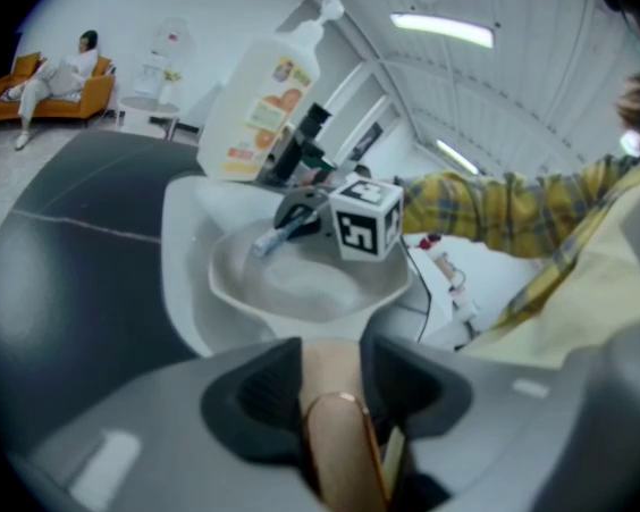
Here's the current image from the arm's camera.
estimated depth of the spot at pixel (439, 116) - 2.49 m
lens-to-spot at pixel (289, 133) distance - 1.11 m
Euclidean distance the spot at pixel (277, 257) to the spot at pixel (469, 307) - 4.21 m
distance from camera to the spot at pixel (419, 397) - 0.06 m
